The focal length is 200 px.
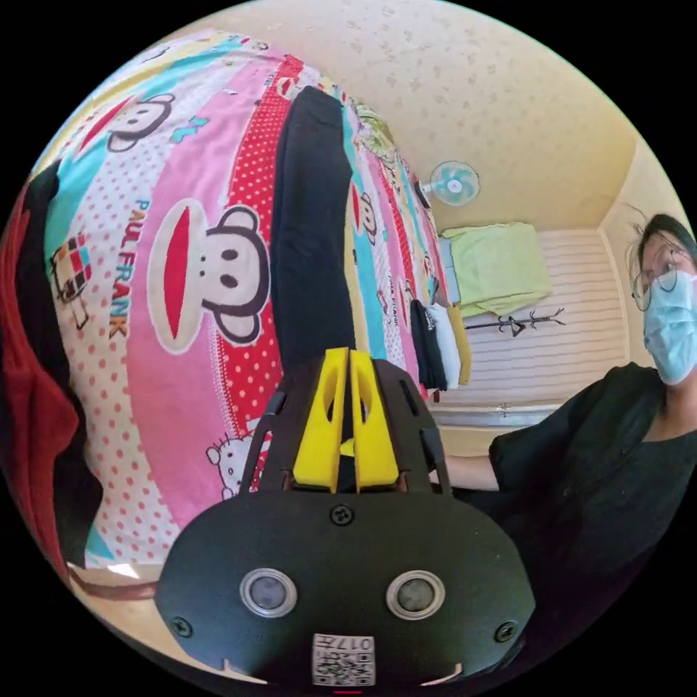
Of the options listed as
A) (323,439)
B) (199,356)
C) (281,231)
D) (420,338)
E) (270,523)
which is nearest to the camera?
(270,523)

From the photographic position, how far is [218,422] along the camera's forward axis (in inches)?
6.61

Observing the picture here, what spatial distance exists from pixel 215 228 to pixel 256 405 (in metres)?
0.208

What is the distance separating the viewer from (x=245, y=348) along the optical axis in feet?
0.666

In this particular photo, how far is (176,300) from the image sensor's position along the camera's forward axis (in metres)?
0.148

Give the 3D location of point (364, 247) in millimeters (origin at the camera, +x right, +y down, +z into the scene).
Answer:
(26, -253, 433)

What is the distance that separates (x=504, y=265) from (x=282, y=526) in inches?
88.19

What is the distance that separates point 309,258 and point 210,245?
0.140 m

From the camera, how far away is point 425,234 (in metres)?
0.918

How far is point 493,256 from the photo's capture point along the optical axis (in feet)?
4.984

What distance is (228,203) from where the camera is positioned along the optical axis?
0.179 m

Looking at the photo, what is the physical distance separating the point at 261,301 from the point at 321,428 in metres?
0.198

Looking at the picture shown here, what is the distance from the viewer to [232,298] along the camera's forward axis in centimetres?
19.5

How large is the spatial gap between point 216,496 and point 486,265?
2218 millimetres

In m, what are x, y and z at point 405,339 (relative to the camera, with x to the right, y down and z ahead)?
(0.150, -0.048, 0.565)

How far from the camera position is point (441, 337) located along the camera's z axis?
0.618 meters

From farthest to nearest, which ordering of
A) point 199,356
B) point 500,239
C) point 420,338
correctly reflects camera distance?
point 500,239 > point 420,338 > point 199,356

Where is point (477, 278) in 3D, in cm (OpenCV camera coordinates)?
(116.7, -72.9, 161.8)

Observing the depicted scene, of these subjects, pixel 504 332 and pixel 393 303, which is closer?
pixel 393 303

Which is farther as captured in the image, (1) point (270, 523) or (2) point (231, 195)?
(2) point (231, 195)

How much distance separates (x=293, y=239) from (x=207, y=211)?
12.2 cm

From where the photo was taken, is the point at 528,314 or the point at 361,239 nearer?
the point at 361,239

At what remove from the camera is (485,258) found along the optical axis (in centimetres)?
155.3
